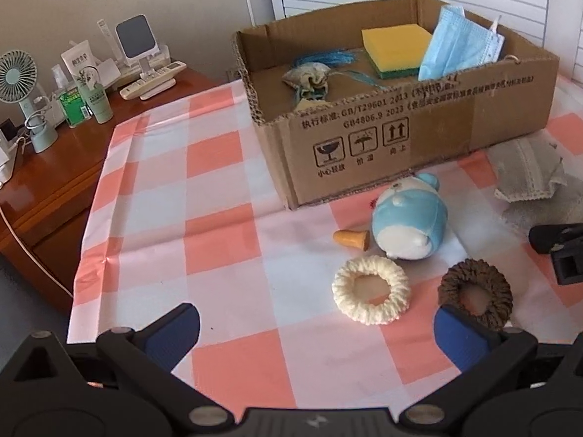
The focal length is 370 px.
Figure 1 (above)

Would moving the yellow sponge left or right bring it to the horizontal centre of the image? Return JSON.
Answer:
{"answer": "left"}
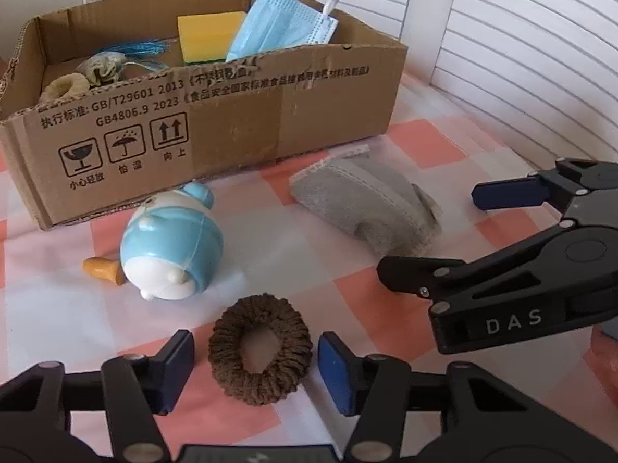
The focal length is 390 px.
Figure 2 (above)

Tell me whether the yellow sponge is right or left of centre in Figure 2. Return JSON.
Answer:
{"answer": "left"}
